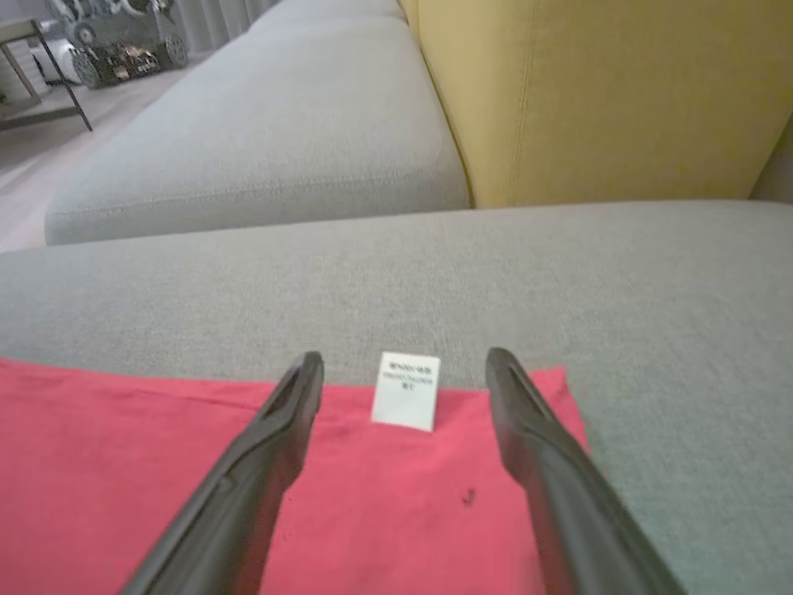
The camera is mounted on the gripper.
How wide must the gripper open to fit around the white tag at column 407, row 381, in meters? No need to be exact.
around 0.03 meters
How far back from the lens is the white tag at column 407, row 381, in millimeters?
around 189 millimeters
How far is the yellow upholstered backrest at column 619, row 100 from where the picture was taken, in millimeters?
around 368 millimeters
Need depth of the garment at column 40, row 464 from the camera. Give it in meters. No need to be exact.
around 0.17 meters
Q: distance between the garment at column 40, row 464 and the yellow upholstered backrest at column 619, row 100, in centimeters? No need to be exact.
around 49 centimeters
